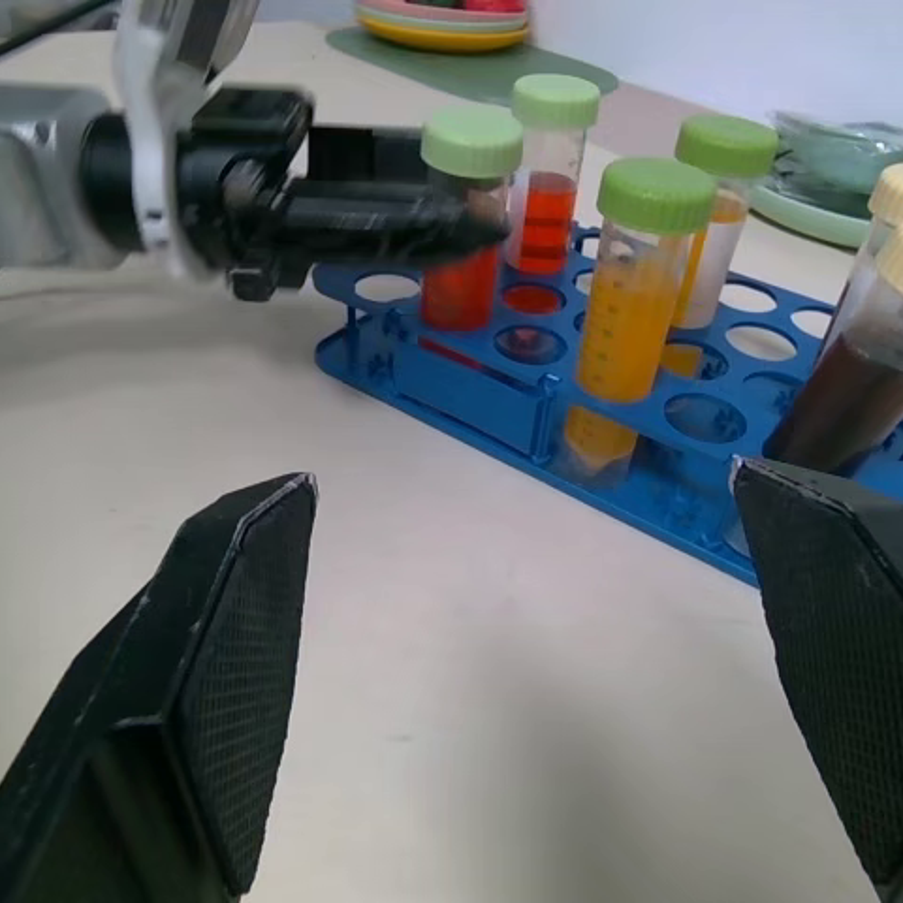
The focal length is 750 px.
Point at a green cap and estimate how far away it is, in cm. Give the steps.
Position in the image: (648, 196)
Edge pixels: (602, 183), (712, 207)
Apparent span = √((712 - 602)² + (207 - 183)²) = 113 px
Physical span ≈ 3.3 cm
Depth = focal length · physical span / apparent span = 750 · 3.3 / 113 = 21.9 cm
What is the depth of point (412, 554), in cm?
25.9
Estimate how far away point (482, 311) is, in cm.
29.0
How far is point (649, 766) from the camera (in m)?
0.20
